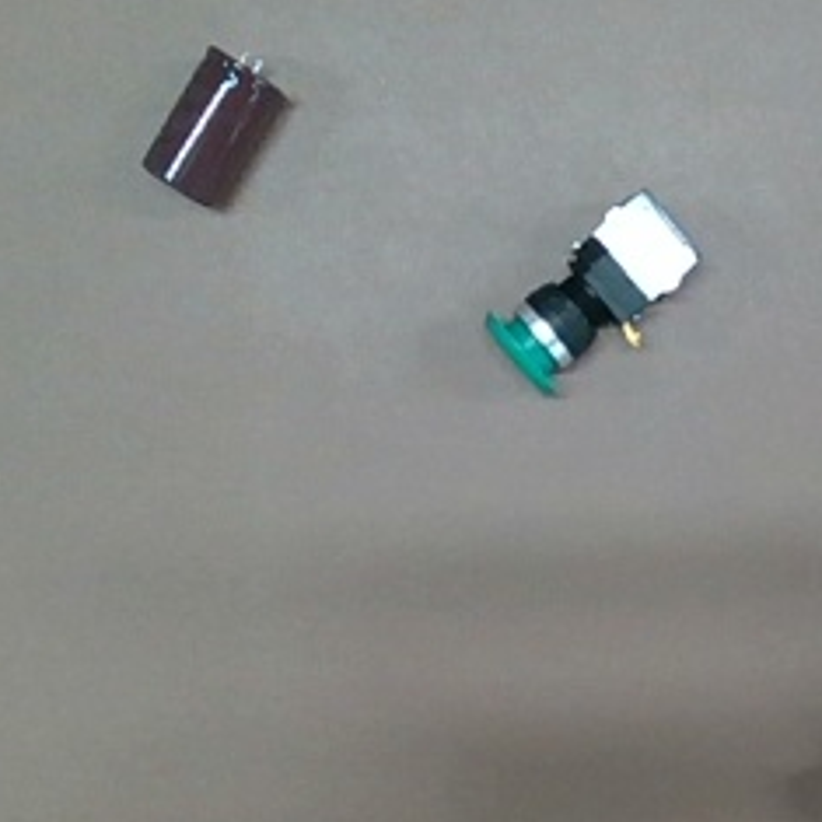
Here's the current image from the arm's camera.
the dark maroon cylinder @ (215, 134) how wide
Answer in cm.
approximately 3.2 centimeters
